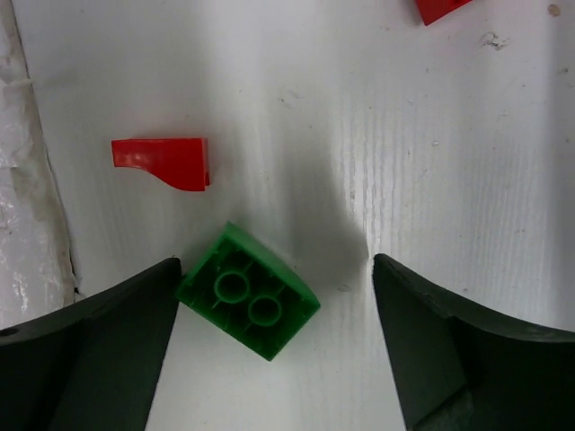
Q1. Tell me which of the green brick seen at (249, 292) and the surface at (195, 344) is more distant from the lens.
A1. The surface at (195, 344).

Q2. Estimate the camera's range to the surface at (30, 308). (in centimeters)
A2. 14.8 cm.

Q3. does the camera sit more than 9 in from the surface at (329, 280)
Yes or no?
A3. No.

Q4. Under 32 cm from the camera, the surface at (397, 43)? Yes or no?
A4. Yes.

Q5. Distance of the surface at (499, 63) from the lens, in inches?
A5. 5.7 in.

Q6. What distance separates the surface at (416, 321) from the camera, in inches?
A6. 3.9 in.

